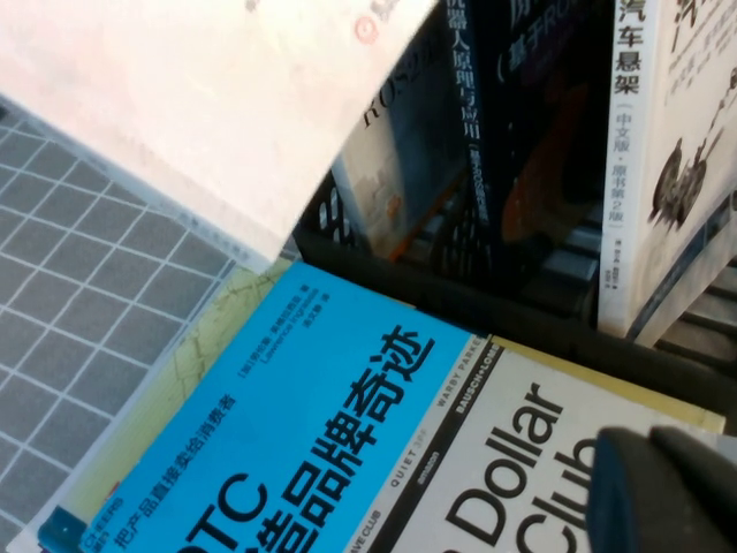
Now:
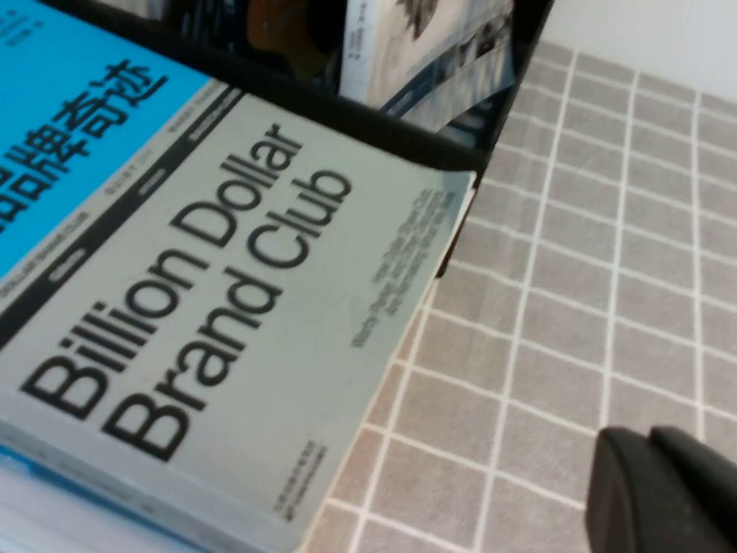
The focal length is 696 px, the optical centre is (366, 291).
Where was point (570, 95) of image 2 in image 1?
out of view
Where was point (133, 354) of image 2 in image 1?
out of view
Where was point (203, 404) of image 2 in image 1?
out of view
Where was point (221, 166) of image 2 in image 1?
[487, 442]
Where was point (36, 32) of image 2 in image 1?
[324, 307]
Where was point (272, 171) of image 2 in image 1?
[535, 444]
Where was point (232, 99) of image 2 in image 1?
[492, 358]
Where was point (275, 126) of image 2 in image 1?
[535, 386]
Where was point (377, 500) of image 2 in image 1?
out of view
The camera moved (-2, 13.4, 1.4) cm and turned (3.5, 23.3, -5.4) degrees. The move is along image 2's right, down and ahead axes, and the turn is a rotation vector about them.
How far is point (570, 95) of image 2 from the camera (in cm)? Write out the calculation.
Same point in image 1: out of view, so can't triangulate
Depth by eye ≈ 52.8 cm
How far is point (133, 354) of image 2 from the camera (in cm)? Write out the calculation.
Same point in image 1: out of view, so can't triangulate
Depth by eye ≈ 22.5 cm
